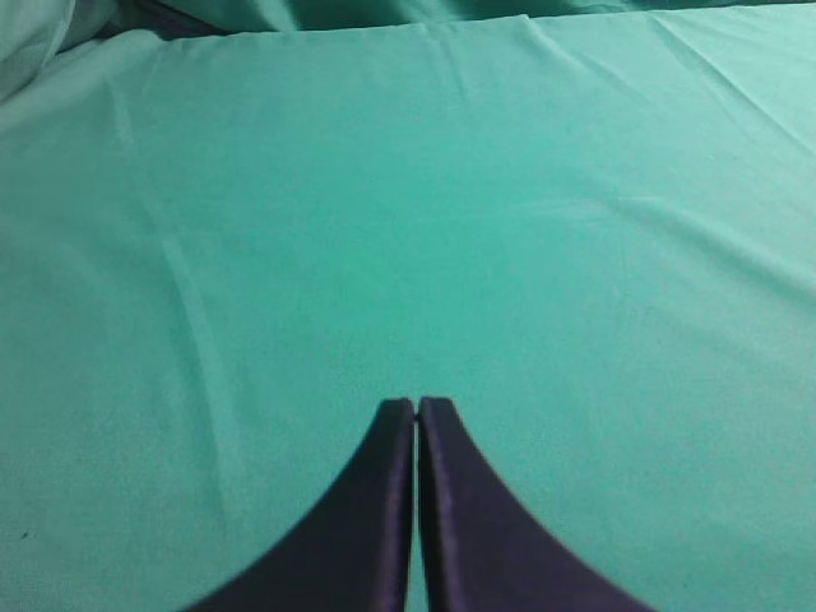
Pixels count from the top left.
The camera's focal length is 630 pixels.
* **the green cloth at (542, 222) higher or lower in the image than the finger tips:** higher
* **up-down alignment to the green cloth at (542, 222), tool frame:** down by 27 mm
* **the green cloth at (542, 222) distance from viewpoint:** 376 mm
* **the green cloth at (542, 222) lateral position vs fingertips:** right by 77 mm
